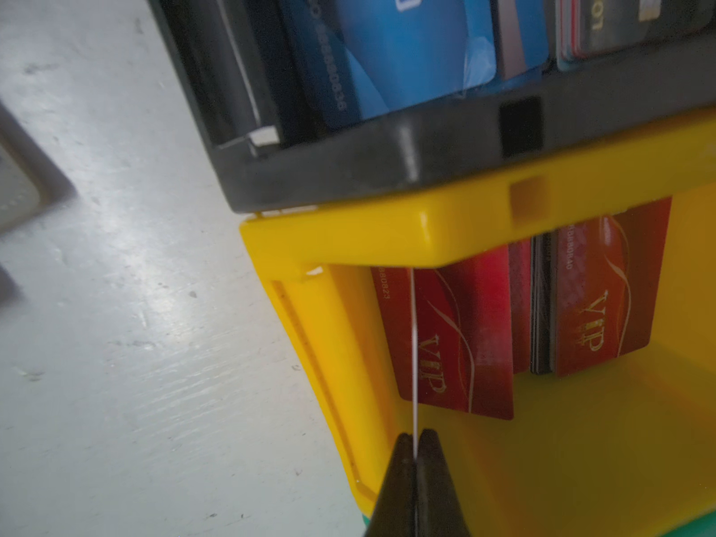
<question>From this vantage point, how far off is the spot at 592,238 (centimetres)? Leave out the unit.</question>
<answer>10.9</answer>
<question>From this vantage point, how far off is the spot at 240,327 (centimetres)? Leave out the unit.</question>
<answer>12.8</answer>
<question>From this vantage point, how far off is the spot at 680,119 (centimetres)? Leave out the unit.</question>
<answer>4.6</answer>
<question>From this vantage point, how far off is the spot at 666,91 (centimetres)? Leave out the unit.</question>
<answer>4.3</answer>
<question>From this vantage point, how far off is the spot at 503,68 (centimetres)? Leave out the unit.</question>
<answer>9.1</answer>
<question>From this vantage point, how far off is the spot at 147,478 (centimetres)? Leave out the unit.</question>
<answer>14.5</answer>
